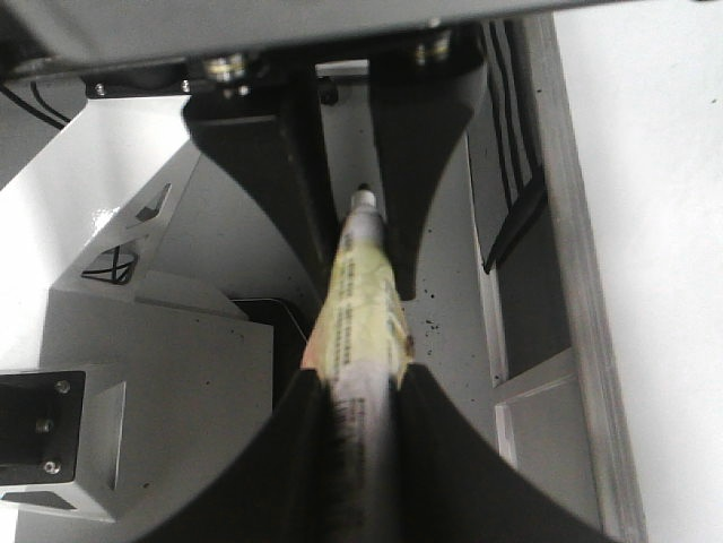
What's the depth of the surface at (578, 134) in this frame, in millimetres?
316 millimetres
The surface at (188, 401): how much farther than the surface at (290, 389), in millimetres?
557 millimetres
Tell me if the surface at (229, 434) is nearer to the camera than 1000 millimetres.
yes
